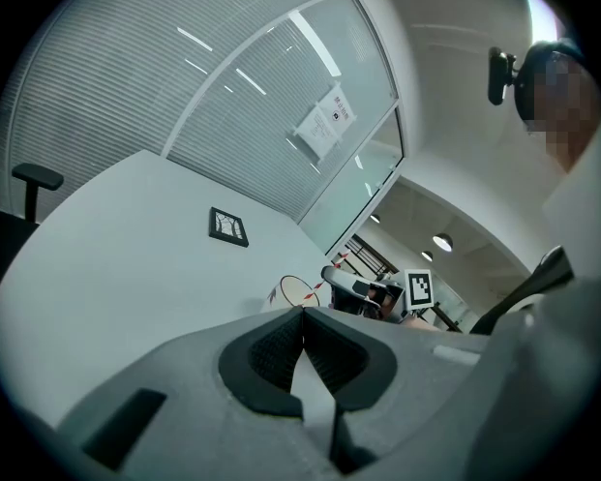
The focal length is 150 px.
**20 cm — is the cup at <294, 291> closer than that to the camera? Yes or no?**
No.

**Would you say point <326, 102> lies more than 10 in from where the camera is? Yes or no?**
Yes.

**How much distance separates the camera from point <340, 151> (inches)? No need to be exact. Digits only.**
41

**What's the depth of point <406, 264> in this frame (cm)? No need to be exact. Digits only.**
474

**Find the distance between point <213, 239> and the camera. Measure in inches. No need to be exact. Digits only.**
13

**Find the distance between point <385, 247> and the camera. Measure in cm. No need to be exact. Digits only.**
530

